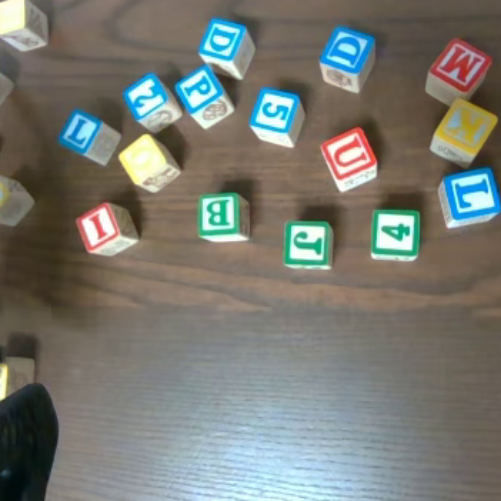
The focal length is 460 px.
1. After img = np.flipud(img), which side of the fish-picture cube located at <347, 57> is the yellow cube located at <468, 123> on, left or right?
Right.
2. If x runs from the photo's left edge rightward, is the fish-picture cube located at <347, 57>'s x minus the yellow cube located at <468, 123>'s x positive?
No.
